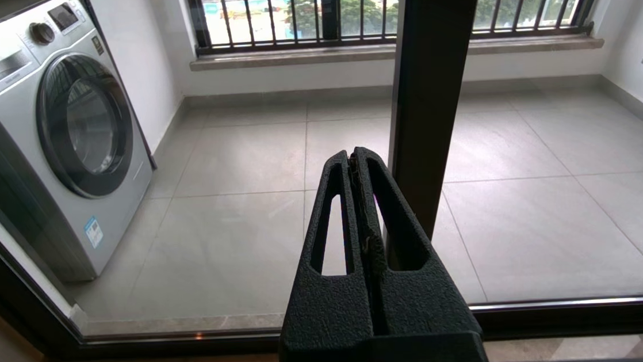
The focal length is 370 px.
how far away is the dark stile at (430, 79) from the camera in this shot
51.6 centimeters

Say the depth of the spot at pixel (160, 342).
115.2 centimeters

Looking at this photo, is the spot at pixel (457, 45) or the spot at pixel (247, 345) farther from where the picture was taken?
the spot at pixel (247, 345)

